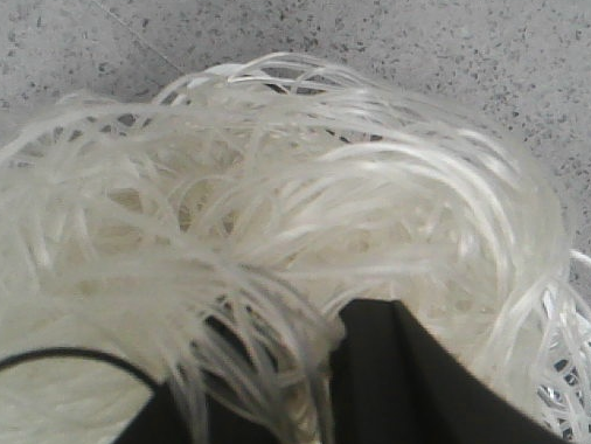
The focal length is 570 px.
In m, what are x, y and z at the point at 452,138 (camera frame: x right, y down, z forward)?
(0.045, -0.024, 0.163)

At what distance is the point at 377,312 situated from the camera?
108mm

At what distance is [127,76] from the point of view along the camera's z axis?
0.229m

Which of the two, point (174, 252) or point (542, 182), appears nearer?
point (174, 252)

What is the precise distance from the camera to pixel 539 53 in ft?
0.795

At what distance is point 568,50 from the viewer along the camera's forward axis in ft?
0.798

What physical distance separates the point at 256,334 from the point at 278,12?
0.571 ft

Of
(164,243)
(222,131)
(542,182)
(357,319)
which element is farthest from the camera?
(542,182)

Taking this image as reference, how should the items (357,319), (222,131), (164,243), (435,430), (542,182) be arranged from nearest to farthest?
(435,430) < (357,319) < (164,243) < (222,131) < (542,182)

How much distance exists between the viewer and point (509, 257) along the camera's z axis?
0.148 meters

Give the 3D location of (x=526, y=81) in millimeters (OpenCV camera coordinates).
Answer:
(97, -59, 240)

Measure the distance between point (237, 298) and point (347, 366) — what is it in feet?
0.080

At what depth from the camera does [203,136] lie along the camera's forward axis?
0.153 m

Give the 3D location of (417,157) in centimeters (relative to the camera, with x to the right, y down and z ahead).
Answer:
(3.1, -1.7, 14.7)

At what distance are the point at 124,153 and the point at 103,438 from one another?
0.217 ft

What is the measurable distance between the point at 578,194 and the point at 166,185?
0.173 meters

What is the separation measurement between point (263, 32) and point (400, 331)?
17.0 cm

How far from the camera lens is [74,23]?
0.756 feet

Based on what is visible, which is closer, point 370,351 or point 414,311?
point 370,351

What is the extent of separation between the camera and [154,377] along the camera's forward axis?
102 mm

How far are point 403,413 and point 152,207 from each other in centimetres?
8.2

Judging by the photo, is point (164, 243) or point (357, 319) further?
point (164, 243)

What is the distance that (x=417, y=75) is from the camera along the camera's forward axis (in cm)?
23.7
